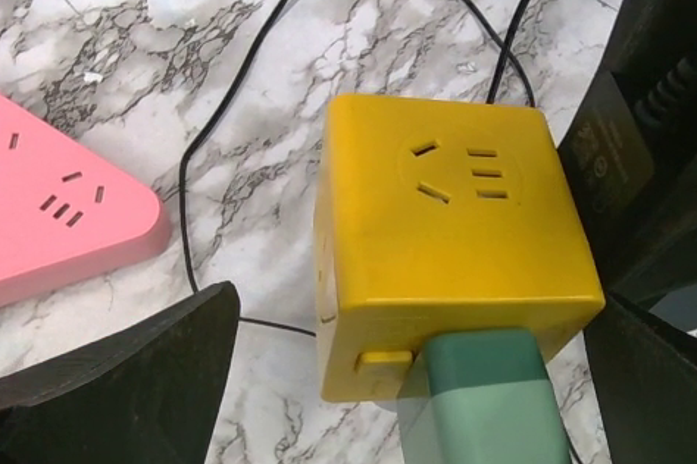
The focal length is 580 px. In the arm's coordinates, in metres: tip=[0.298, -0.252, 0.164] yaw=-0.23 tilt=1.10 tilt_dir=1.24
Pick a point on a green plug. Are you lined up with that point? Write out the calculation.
Green plug: at (496, 454)
Where the gripper would land if lowered vertically: (409, 298)
Error right in the image ~ 0.011 m
Error up in the image ~ -0.032 m
Image right, in the arm's axes = (cos(yaw), sin(yaw)) = (cos(-0.23), sin(-0.23)) = (0.974, -0.228)
Image up, in the arm's axes = (-sin(yaw), cos(yaw)) = (0.228, 0.974)
Move = error right * image right + error up * image up = 0.011 * (0.974, -0.228) + (-0.032) * (0.228, 0.974) = (0.003, -0.034) m
Target = tip + move = (0.298, -0.252) + (0.003, -0.034) = (0.301, -0.286) m
Length of the move = sqrt(0.003**2 + (-0.034)**2) = 0.034 m
Lined up (within 0.02 m)? 0.034 >= 0.02, so no
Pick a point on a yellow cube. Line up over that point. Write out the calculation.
Yellow cube: at (453, 241)
Where the gripper would land if lowered vertically: (409, 298)
Error right in the image ~ 0.005 m
Error up in the image ~ 0.009 m
Image right, in the arm's axes = (cos(yaw), sin(yaw)) = (cos(-0.23), sin(-0.23)) = (0.974, -0.228)
Image up, in the arm's axes = (-sin(yaw), cos(yaw)) = (0.228, 0.974)
Move = error right * image right + error up * image up = 0.005 * (0.974, -0.228) + 0.009 * (0.228, 0.974) = (0.007, 0.008) m
Target = tip + move = (0.298, -0.252) + (0.007, 0.008) = (0.305, -0.244) m
Length of the move = sqrt(0.007**2 + 0.008**2) = 0.011 m
Lined up already (within 0.02 m)? 0.011 < 0.02, so yes
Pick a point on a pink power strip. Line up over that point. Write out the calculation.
Pink power strip: at (34, 204)
Where the gripper would land if lowered vertically: (409, 298)
Error right in the image ~ -0.142 m
Error up in the image ~ 0.047 m
Image right, in the arm's axes = (cos(yaw), sin(yaw)) = (cos(-0.23), sin(-0.23)) = (0.974, -0.228)
Image up, in the arm's axes = (-sin(yaw), cos(yaw)) = (0.228, 0.974)
Move = error right * image right + error up * image up = -0.142 * (0.974, -0.228) + 0.047 * (0.228, 0.974) = (-0.128, 0.078) m
Target = tip + move = (0.298, -0.252) + (-0.128, 0.078) = (0.170, -0.174) m
Length of the move = sqrt((-0.128)**2 + 0.078**2) = 0.150 m
Lined up already (within 0.02 m)? 0.150 >= 0.02, so no
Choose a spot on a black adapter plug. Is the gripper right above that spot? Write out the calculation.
Black adapter plug: at (615, 153)
Where the gripper would land if lowered vertically: (409, 298)
Error right in the image ~ 0.044 m
Error up in the image ~ 0.032 m
Image right, in the arm's axes = (cos(yaw), sin(yaw)) = (cos(-0.23), sin(-0.23)) = (0.974, -0.228)
Image up, in the arm's axes = (-sin(yaw), cos(yaw)) = (0.228, 0.974)
Move = error right * image right + error up * image up = 0.044 * (0.974, -0.228) + 0.032 * (0.228, 0.974) = (0.050, 0.021) m
Target = tip + move = (0.298, -0.252) + (0.050, 0.021) = (0.348, -0.231) m
Length of the move = sqrt(0.050**2 + 0.021**2) = 0.054 m
Lined up (within 0.02 m)? 0.054 >= 0.02, so no
